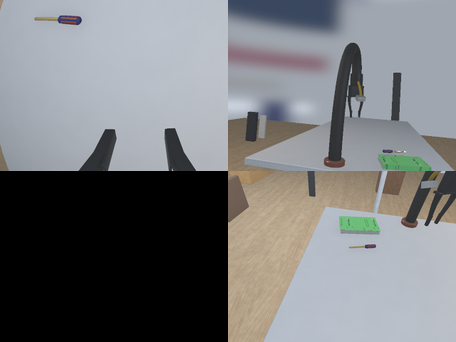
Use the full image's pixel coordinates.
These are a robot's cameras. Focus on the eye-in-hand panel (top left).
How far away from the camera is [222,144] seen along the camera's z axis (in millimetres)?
278

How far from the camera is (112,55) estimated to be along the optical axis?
0.275m

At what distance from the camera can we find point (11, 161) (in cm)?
59.3

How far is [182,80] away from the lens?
25.6cm

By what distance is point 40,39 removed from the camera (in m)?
0.303

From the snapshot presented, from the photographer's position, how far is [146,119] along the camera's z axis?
30.4 cm

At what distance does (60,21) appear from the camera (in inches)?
10.26

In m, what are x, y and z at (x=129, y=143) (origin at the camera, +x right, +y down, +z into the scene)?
(0.034, 0.142, 0.338)

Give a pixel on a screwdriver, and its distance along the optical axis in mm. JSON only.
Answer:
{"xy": [63, 19], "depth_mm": 258}

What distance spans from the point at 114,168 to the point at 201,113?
298 mm

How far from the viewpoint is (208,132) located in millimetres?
277

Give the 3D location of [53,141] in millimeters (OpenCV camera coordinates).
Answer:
(-195, 164, 408)
